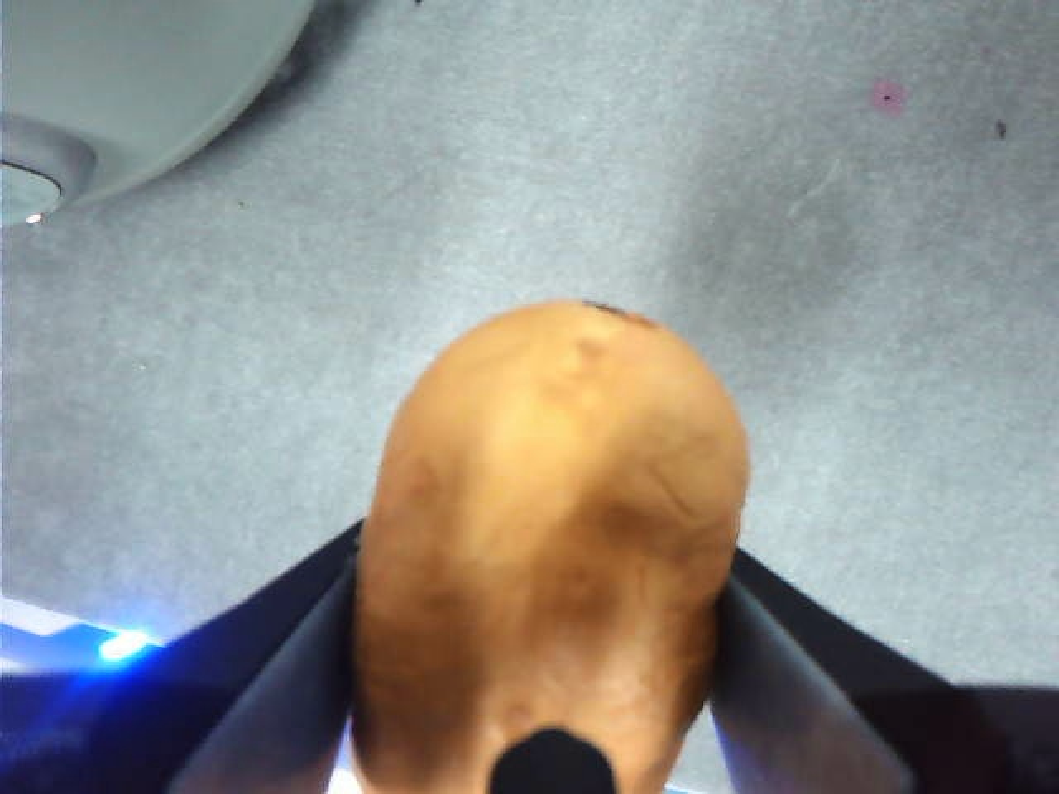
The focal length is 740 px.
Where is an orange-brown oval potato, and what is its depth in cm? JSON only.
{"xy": [553, 521], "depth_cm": 9.0}
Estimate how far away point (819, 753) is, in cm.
8.9
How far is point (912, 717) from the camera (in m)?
0.072
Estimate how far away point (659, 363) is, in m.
0.097
